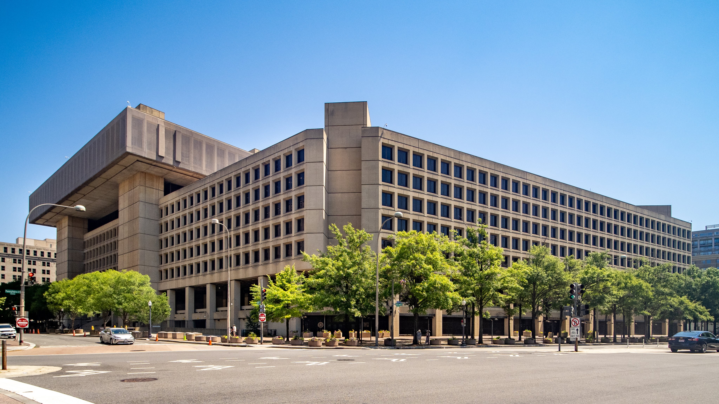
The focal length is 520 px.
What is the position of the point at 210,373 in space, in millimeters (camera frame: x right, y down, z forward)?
(-5235, 6050, 18203)

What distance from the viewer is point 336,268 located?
45.2 metres

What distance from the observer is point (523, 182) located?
258ft

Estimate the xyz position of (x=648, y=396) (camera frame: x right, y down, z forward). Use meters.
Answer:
(7.29, 4.92, 13.06)

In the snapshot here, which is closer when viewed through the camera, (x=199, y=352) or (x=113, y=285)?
(x=199, y=352)

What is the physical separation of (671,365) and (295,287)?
1318 inches

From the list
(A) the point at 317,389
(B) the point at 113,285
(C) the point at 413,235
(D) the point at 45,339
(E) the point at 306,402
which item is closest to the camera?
(E) the point at 306,402

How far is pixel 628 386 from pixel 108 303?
7114cm

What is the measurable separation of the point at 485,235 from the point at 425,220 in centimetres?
1551

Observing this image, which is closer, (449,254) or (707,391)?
(707,391)

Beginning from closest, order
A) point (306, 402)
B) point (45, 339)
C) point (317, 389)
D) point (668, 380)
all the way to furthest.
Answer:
point (306, 402), point (317, 389), point (668, 380), point (45, 339)

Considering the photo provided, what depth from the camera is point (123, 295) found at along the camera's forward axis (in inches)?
2776

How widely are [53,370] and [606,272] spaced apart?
56.3m

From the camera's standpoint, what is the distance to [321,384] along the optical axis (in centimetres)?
1467

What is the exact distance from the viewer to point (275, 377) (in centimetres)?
1656

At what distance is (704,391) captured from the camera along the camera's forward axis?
46.8 feet

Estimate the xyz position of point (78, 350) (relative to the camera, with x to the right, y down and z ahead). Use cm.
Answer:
(-1918, 1018, 3531)

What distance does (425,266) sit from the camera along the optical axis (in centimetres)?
4328

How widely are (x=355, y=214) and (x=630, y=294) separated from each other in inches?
1449

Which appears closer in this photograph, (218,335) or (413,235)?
(413,235)

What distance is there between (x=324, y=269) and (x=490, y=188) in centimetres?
3677

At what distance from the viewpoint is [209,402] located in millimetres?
11633

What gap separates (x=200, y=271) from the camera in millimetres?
79750
